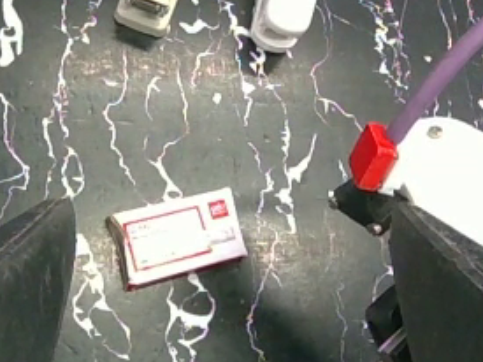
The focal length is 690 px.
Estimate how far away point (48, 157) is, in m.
0.373
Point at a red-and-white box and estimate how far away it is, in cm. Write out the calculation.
Location: (185, 236)
Edge pixels: (121, 252), (236, 221)
Size in pixels = √((236 - 121)² + (252 - 221)²) = 119 px
Real size ≈ 6.5 cm
Depth = focal length × real size / size in pixels = 690 × 6.5 / 119 = 37.7 cm
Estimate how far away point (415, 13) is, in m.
0.479
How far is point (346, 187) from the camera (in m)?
0.252
